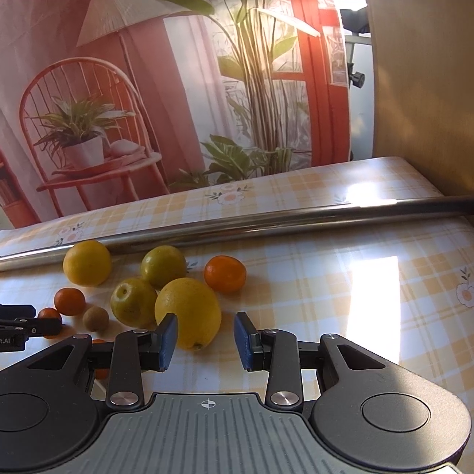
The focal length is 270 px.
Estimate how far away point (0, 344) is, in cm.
16.5
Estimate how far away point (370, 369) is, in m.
0.06
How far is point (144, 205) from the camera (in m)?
0.44
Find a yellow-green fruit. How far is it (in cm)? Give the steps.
Pixel: (190, 298)
Edges: (166, 285), (212, 339)
Size in the image = √((212 - 166)² + (339 - 285)²) = 71 px
Physical size ≈ 5.7 cm
Depth = focal length · physical size / size in the image = 270 · 5.7 / 71 = 21.7 cm
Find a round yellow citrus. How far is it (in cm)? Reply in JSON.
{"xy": [86, 262], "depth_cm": 29.4}
